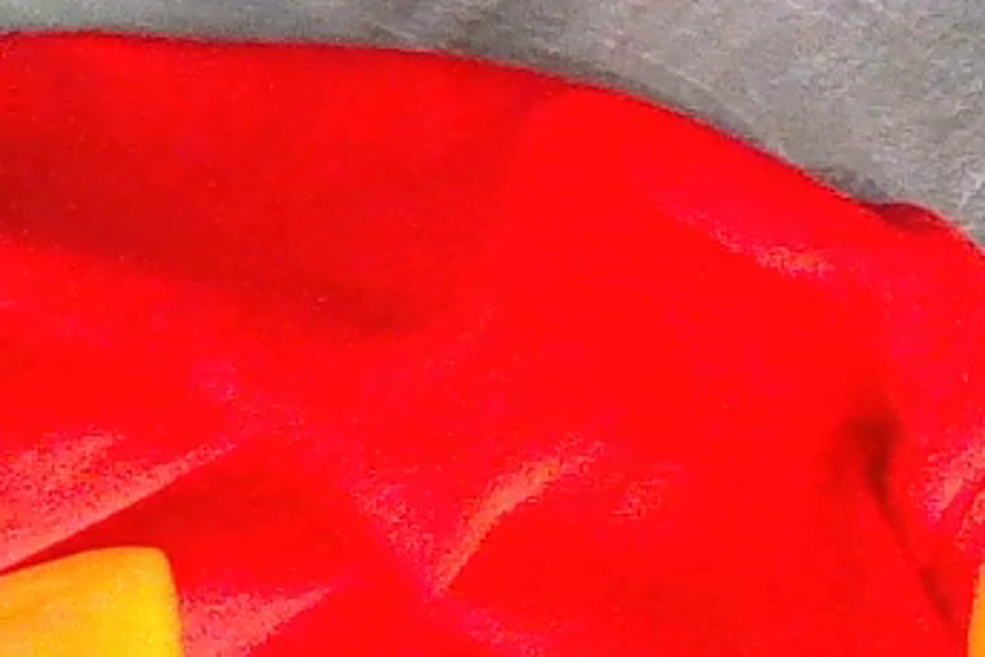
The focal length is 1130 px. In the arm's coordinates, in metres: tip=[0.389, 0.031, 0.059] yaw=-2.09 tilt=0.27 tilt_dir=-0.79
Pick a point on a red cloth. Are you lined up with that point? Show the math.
Red cloth: pixel (575, 460)
Going straight down, the gripper lands at: (550, 414)
Gap right in the picture ≈ 0.003 m
Gap up in the picture ≈ -0.007 m
Picture right, in the arm's axes = (cos(yaw), sin(yaw)) = (cos(-2.09), sin(-2.09)) = (-0.496, -0.868)
Picture up, in the arm's axes = (-sin(yaw), cos(yaw)) = (0.868, -0.496)
Move = gap right × picture right + gap up × picture up = 0.003 × (-0.496, -0.868) + (-0.007) × (0.868, -0.496) = (-0.008, 0.001) m
New position = tip + move = (0.389, 0.031) + (-0.008, 0.001) = (0.381, 0.032) m
Distance to move = √((-0.008)² + 0.001²) = 0.008 m
Lined up (within 0.02 m)? 0.008 < 0.02, so yes
